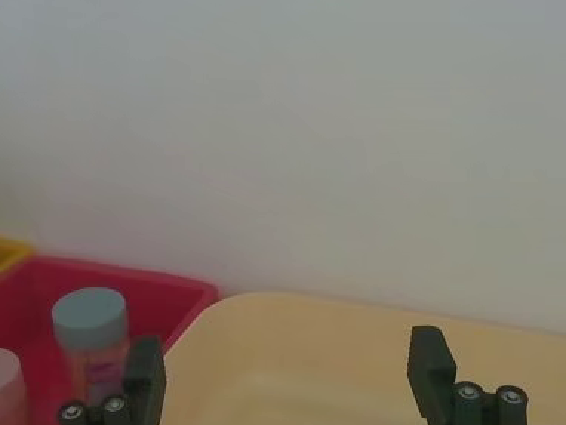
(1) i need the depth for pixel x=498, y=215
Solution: 37.3 cm
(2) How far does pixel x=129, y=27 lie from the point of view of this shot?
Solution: 40.5 cm
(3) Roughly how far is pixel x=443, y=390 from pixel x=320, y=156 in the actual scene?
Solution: 26.1 cm
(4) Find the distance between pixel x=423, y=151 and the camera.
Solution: 37.4 cm
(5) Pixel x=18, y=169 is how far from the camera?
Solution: 48.0 cm
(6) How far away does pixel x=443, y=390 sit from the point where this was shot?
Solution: 15.4 cm
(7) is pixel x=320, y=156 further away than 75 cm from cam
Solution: No
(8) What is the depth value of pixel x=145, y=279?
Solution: 45.4 cm
